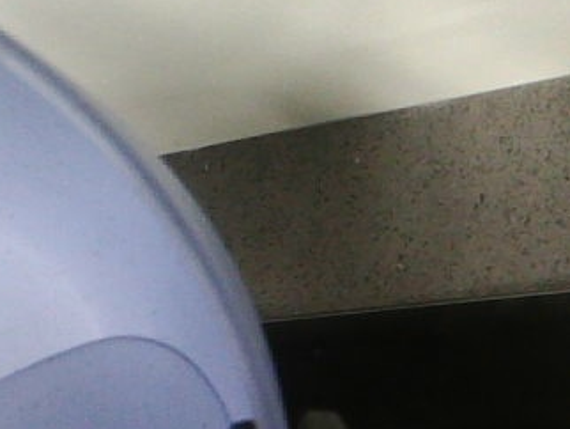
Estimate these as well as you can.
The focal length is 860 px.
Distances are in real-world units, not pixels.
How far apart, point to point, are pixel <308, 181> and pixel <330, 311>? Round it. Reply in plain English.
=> Roughly 7 cm.
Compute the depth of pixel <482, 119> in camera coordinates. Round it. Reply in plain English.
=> Approximately 41 cm.
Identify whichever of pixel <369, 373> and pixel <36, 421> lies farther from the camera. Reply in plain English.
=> That's pixel <369, 373>.
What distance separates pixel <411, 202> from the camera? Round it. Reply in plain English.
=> About 40 cm from the camera.
